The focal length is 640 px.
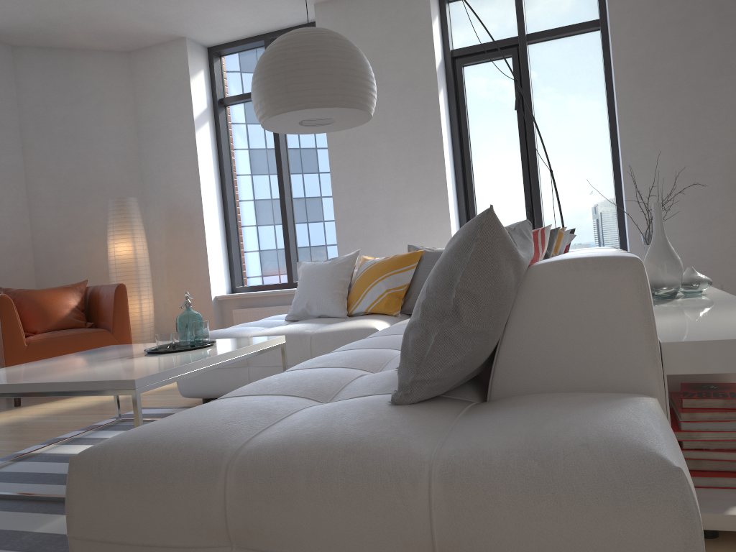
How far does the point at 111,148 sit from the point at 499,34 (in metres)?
3.67

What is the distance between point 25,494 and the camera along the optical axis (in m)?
2.36

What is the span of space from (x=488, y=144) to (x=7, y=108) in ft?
13.8

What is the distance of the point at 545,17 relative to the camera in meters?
5.22

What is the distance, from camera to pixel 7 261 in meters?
5.46

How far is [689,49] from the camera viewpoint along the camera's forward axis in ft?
14.6

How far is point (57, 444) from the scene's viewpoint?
3.13 meters

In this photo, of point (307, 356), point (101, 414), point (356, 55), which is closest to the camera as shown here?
point (356, 55)

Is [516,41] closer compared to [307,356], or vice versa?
[307,356]

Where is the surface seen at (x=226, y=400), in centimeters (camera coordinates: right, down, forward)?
(-38, 34, 172)

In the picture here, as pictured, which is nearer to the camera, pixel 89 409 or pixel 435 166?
pixel 89 409

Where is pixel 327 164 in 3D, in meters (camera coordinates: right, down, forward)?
(-0.38, -1.04, 5.94)

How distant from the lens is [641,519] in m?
0.97

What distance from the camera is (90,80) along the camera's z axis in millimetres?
5941

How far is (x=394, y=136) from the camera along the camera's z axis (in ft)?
17.1

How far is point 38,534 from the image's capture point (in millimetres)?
2002

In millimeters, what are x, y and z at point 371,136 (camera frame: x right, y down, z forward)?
(27, -1155, 5293)

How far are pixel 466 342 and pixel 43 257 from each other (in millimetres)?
5347

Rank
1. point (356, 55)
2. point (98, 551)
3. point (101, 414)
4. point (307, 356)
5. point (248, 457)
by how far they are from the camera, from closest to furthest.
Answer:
point (248, 457), point (98, 551), point (356, 55), point (307, 356), point (101, 414)

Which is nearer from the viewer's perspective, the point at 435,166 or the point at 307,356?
the point at 307,356

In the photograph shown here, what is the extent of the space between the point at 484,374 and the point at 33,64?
5.59 meters

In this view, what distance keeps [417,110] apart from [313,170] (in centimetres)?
130

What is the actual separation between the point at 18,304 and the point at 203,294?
157 cm
